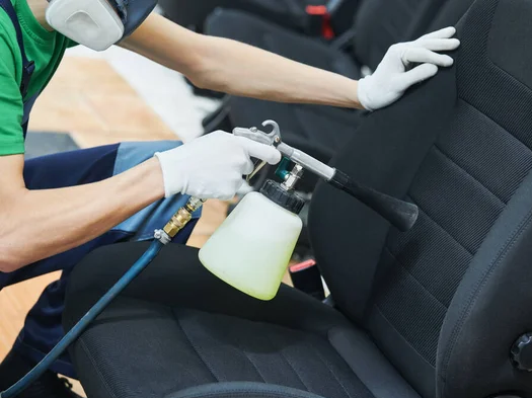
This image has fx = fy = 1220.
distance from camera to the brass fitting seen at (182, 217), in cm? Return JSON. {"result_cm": 141.4}
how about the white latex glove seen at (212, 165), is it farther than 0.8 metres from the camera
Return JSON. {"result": true}
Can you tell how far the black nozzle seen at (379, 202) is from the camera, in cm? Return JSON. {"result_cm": 145.1}
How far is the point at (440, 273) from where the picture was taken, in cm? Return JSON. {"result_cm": 146.1}
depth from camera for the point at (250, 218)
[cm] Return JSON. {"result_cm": 135.3}
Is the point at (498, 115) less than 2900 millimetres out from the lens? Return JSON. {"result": true}
